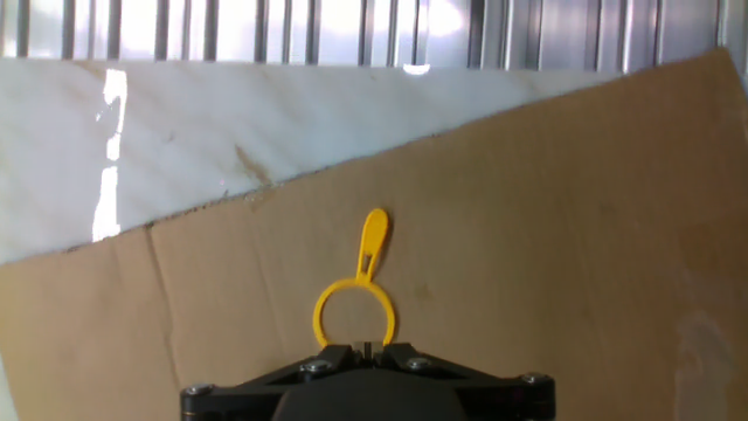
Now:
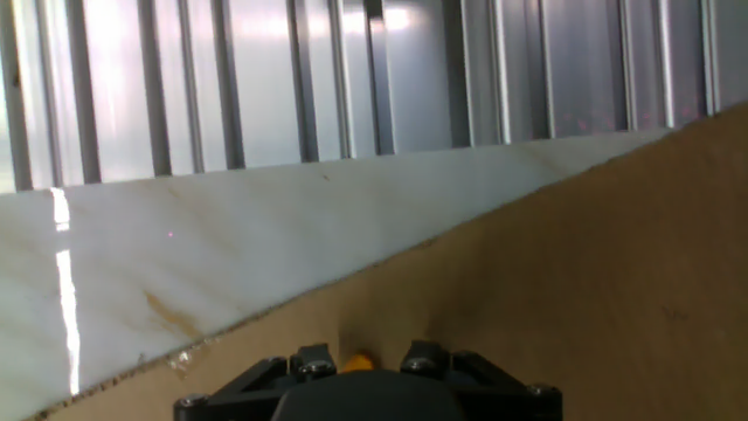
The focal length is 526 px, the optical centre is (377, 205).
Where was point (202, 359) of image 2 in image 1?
[268, 199]
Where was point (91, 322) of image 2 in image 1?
[194, 161]
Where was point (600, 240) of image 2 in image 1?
[561, 146]
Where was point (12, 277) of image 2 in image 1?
[142, 123]
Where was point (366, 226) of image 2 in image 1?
[396, 118]
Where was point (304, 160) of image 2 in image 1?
[360, 63]
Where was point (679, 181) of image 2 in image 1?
[624, 111]
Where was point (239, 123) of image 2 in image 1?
[316, 32]
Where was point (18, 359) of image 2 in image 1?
[138, 182]
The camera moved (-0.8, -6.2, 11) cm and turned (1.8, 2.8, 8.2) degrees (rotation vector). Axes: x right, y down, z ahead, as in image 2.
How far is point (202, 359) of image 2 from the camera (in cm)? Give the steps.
Match in image 1: (268, 199)
Lens distortion: small
With the camera's turn undone = (268, 199) rotated by (-1.8, -2.8, -8.2) degrees = (242, 233)
Disparity in y = 233 - 359 = -126 px
Pixels from centre = 233 - 205 = 28 px
Depth = (focal length * move down - pixels from centre * move ahead) / disparity = (526 * (-6.2) - 28 * 11) / (-126) = (-3261.2 - 308) / (-126) = -3569.2 / (-126) = 28.3 cm
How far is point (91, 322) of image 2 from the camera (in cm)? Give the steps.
Match in image 1: (194, 161)
Lens distortion: small
With the camera's turn undone = (194, 161) rotated by (-1.8, -2.8, -8.2) degrees = (162, 206)
Disparity in y = 206 - 322 = -116 px
Pixels from centre = 206 - 205 = 1 px
Depth = (focal length * move down - pixels from centre * move ahead) / disparity = (526 * (-6.2) - 1 * 11) / (-116) = (-3261.2 - 11) / (-116) = -3272.2 / (-116) = 28.2 cm
